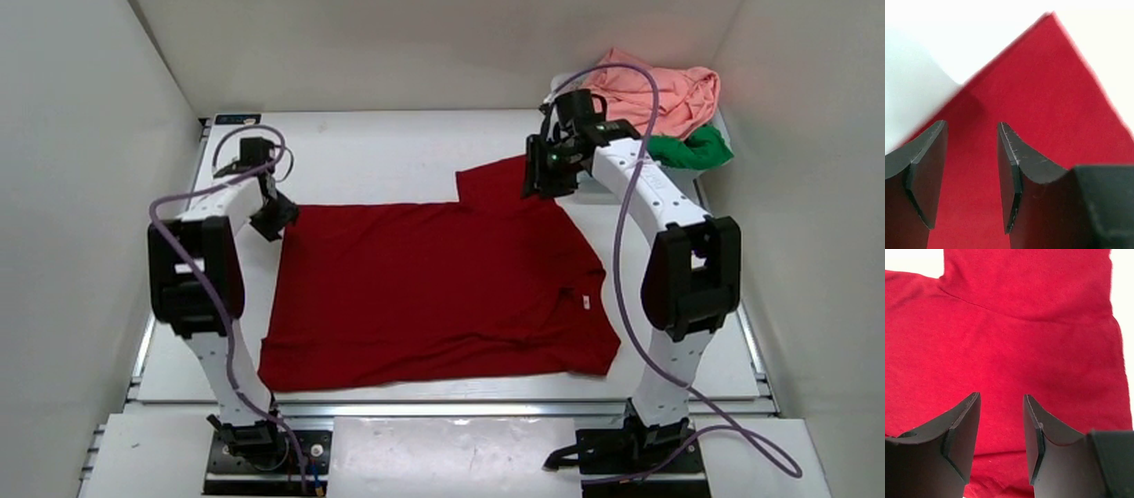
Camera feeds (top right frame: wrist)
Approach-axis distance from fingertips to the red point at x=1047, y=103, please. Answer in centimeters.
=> 3.2
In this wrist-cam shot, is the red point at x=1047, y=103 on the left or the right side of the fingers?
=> right
